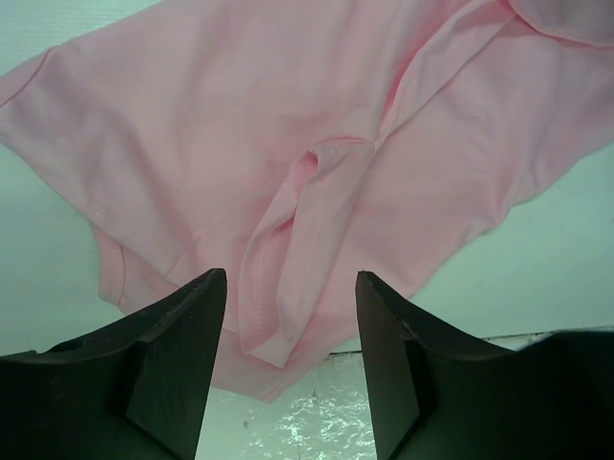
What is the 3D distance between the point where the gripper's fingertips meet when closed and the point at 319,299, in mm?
131

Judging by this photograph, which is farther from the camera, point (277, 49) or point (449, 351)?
point (277, 49)

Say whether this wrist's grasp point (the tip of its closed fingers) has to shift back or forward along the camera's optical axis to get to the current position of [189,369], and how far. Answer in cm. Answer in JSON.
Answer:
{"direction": "back", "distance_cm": 4.3}

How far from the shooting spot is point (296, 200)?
0.264 metres

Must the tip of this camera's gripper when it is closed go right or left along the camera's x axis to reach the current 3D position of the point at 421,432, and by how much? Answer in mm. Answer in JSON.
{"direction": "right", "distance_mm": 28}

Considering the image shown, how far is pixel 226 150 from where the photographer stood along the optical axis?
25.8cm

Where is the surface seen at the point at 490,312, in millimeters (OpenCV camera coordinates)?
(153, 63, 304)

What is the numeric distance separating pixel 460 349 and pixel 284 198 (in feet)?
0.665

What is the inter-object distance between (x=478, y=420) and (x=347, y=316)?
0.232m

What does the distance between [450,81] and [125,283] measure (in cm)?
27.8

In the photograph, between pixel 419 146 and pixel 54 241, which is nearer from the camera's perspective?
pixel 54 241

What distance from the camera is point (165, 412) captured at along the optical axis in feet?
0.291

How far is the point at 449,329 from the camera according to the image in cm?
8.7

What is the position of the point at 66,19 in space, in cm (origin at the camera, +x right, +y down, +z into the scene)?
(-15.0, -13.7, 23.5)

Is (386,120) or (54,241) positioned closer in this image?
(54,241)

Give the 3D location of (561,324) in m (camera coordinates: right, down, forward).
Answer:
(0.222, 0.076, 0.318)

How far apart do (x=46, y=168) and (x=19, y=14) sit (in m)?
0.095

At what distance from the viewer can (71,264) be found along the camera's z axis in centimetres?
24.4

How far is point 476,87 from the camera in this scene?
28.7 centimetres

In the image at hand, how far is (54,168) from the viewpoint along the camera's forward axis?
23.9 centimetres

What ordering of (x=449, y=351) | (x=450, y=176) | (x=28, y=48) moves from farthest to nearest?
(x=450, y=176) > (x=28, y=48) > (x=449, y=351)

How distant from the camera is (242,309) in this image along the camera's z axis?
26.6cm

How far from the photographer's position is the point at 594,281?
0.322 meters

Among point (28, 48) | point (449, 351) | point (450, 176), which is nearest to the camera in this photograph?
point (449, 351)

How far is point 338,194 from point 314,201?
0.059 feet

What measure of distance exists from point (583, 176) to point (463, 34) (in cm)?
15.9

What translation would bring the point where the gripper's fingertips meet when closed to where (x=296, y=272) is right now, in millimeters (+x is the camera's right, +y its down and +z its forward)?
(1, 9, 122)
